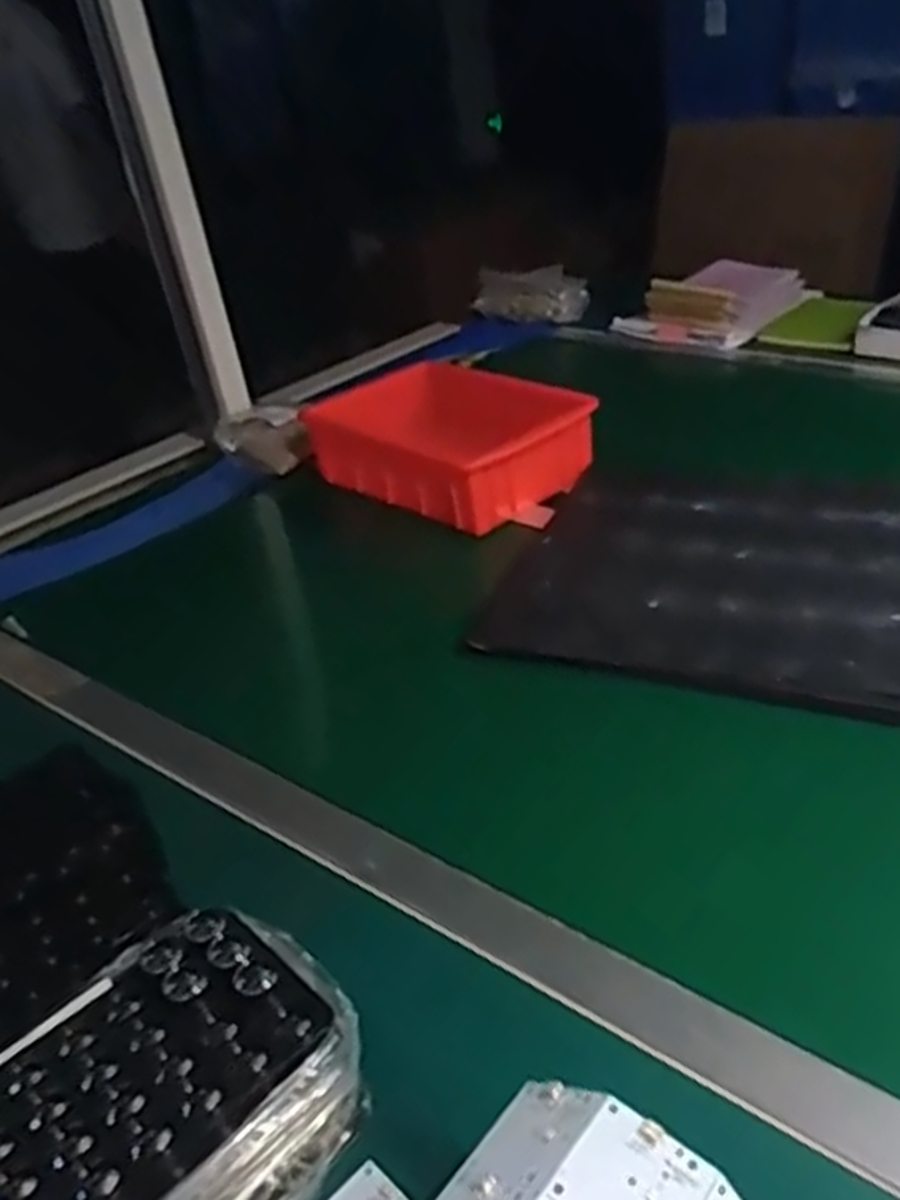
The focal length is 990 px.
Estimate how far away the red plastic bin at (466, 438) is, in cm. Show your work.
Edges: (300, 413), (582, 475)
Actual span ~ 32.9 cm
Apparent span = sqrt((582 - 300)**2 + (475 - 413)**2) = 289 px
Depth = focal length * actual span / apparent span = 990 * 32.9 / 289 = 112.7 cm
